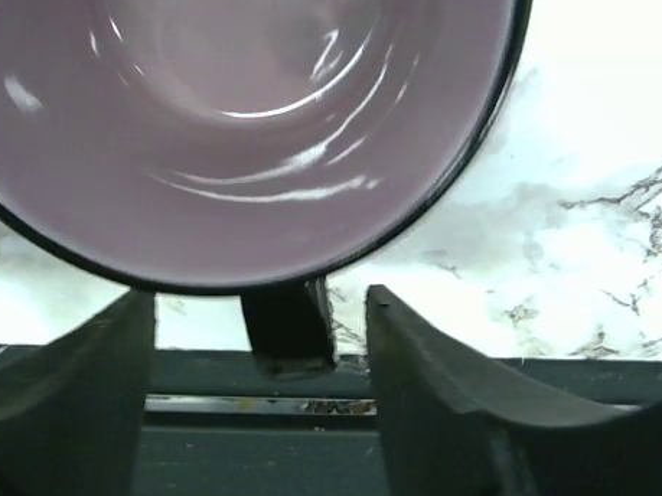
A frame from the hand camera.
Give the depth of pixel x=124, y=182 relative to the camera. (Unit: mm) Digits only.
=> 95
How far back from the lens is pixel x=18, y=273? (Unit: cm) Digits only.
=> 18.4
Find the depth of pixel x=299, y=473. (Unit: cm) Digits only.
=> 23.7
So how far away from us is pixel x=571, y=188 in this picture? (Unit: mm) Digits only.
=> 183
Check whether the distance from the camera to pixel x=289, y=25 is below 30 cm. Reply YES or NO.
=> YES
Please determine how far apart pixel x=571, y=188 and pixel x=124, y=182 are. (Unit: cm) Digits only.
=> 14.1
